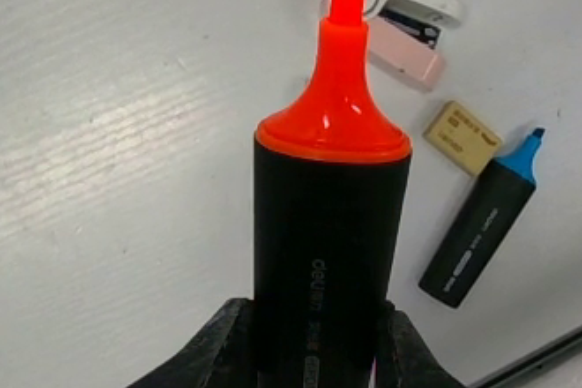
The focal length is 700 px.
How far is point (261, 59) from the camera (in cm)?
32.3
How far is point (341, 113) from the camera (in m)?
0.117
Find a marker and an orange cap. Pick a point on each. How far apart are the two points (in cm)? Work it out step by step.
Marker: at (332, 157), depth ≈ 11.6 cm
Orange cap: at (335, 122), depth ≈ 11.7 cm
Difference across the image ≈ 0.6 cm
Depth difference = 11.7 - 11.6 = 0.1 cm
Total distance = √(difference across the image² + depth difference²) = √(0.6² + 0.1²) = 0.6 cm
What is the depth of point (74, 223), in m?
0.318
